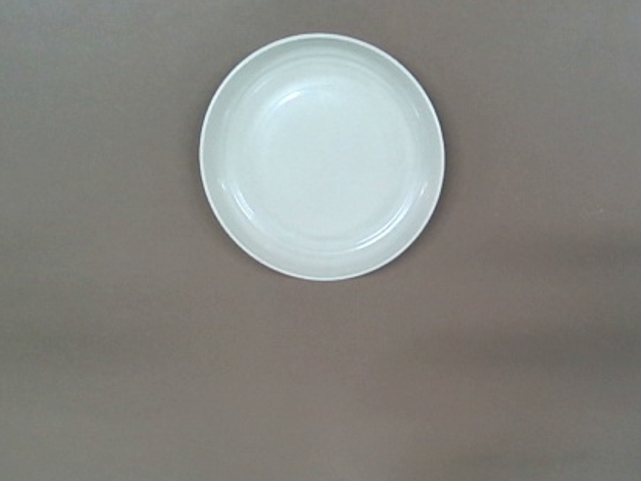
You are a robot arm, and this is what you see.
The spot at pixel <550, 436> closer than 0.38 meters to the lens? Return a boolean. False
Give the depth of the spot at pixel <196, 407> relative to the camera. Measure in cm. 58.5 centimeters
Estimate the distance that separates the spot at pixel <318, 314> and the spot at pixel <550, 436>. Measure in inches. 10.3 inches
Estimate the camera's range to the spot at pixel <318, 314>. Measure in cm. 55.3 centimeters
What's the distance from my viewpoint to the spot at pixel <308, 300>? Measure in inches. 21.7 inches
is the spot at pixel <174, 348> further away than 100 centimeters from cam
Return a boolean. False
